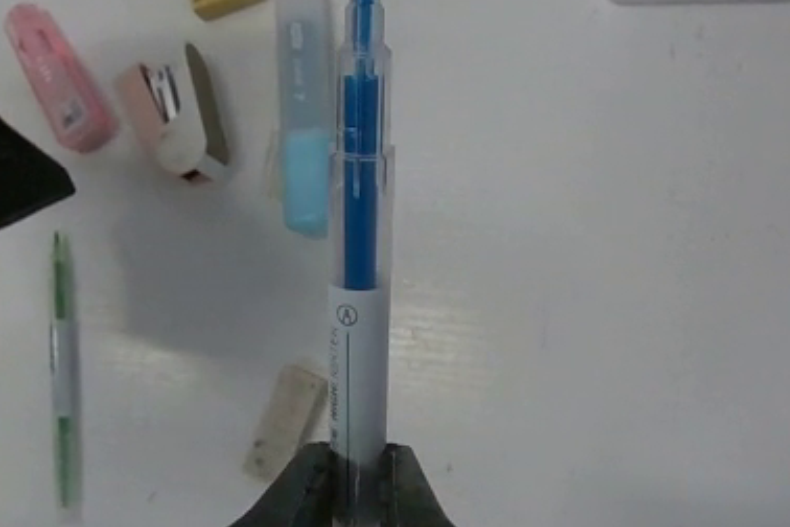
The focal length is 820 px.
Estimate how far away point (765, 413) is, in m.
0.34
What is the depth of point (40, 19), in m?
0.41
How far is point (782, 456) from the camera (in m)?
0.33
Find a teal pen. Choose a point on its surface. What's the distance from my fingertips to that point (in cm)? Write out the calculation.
Where the fingertips would meet: pixel (355, 467), depth: about 14.9 cm
Teal pen: pixel (61, 264), depth: about 41.2 cm
Forward = object depth - fingertip depth = 41.2 - 14.9 = 26.3 cm
Right of the fingertips: about -15.9 cm
Down from the fingertips: about -6.8 cm
Total distance = sqrt(forward^2 + right^2 + down^2) = sqrt(26.3^2 + (-15.9)^2 + (-6.8)^2) = 31.5 cm
